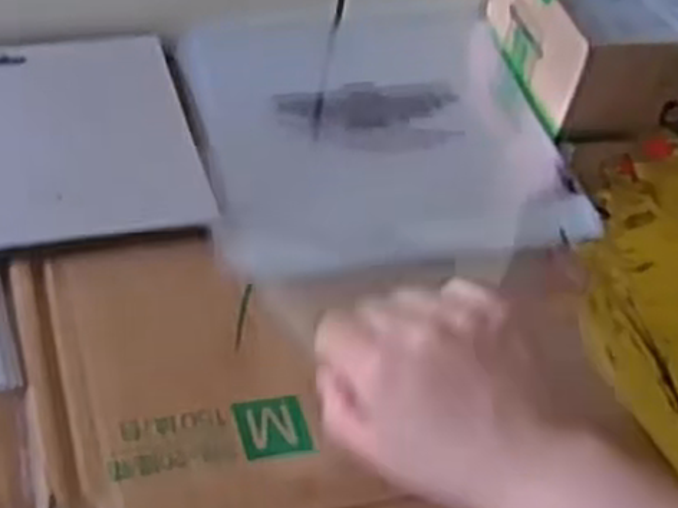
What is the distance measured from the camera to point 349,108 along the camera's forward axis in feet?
2.225

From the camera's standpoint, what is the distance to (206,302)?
56.0cm

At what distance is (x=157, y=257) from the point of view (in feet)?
1.892

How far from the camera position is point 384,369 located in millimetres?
420

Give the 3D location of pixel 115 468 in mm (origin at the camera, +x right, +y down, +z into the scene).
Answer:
(-103, 99, 486)

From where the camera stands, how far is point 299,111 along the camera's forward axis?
671 millimetres

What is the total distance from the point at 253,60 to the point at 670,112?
26.9 centimetres

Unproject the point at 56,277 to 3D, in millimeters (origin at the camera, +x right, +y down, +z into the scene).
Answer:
(-148, 12, 556)

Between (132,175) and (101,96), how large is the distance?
68 millimetres

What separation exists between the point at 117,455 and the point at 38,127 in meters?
0.220

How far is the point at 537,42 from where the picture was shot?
27.43 inches

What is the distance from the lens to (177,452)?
498 mm

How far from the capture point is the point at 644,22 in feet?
2.254

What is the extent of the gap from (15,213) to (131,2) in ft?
0.707

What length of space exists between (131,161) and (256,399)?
0.545ft

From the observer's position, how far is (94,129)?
24.30 inches

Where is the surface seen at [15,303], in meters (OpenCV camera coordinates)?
(-0.166, 0.025, 0.538)
